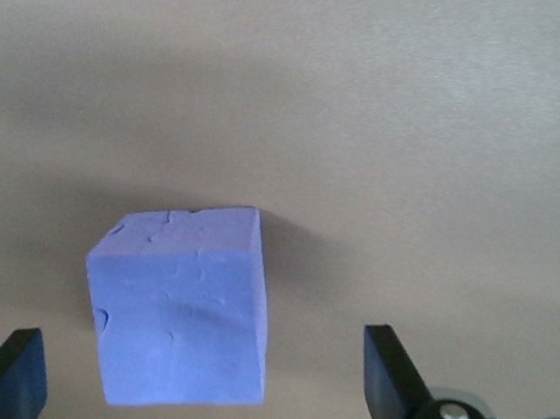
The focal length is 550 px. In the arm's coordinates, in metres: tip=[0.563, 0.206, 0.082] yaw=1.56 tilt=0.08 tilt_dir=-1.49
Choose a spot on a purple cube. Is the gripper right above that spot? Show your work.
Purple cube: at (177, 289)
Where the gripper would land: (215, 299)
Error right in the picture ≈ -0.014 m
Error up in the picture ≈ 0.003 m
Picture right, in the arm's axes = (cos(yaw), sin(yaw)) = (cos(1.56), sin(1.56)) = (0.011, 1.000)
Picture up, in the arm's axes = (-sin(yaw), cos(yaw)) = (-1.000, 0.011)
Move = error right · picture right + error up · picture up = -0.014 · (0.011, 1.000) + 0.003 · (-1.000, 0.011) = (-0.003, -0.014) m
New position = tip + move = (0.563, 0.206) + (-0.003, -0.014) = (0.560, 0.192) m
Distance to move = √((-0.003)² + (-0.014)²) = 0.014 m
Lined up (within 0.02 m)? 0.014 < 0.02, so yes
